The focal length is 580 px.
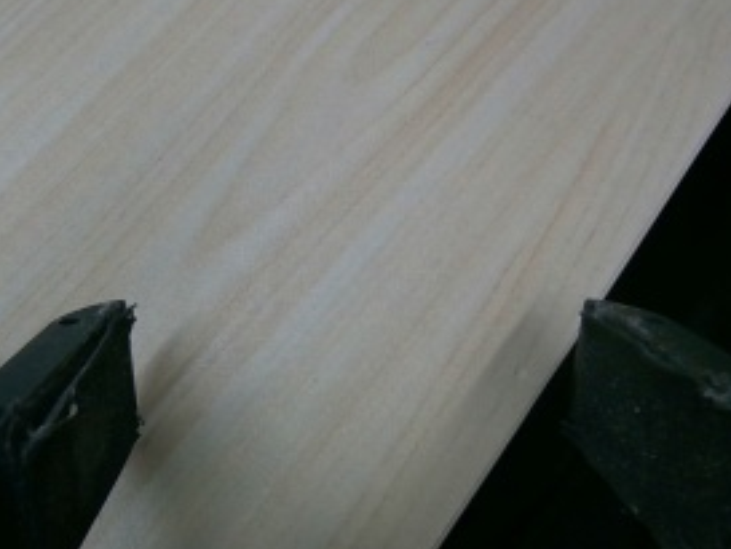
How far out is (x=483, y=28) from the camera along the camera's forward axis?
13.1 cm

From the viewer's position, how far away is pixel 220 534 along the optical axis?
0.308 ft

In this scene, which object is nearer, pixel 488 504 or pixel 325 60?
pixel 488 504

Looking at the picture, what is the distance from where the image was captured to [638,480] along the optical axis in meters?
0.080

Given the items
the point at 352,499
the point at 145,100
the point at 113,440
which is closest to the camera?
the point at 113,440

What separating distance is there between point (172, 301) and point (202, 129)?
38 millimetres

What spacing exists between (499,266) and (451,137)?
2.9cm

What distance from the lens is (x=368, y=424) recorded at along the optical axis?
0.332 feet

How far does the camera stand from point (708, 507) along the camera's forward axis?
7.0 centimetres

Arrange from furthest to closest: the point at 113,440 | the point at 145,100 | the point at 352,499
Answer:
the point at 145,100 > the point at 352,499 > the point at 113,440

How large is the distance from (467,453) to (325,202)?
0.054m

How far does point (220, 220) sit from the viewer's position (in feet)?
0.370

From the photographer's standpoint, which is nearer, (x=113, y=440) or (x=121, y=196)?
(x=113, y=440)

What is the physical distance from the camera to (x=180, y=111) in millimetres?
121

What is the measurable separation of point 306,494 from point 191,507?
20 millimetres

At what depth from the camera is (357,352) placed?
0.346 feet

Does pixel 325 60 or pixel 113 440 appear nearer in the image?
pixel 113 440

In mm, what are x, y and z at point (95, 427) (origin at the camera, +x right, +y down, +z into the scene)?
(-34, 19, 70)

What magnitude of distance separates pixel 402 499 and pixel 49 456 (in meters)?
0.059

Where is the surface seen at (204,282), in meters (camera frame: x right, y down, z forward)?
(-0.031, 0.002, 0.108)

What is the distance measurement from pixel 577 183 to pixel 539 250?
0.055 feet

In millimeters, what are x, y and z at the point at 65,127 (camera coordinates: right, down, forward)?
(-64, -31, 118)

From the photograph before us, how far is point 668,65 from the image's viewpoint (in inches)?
5.11
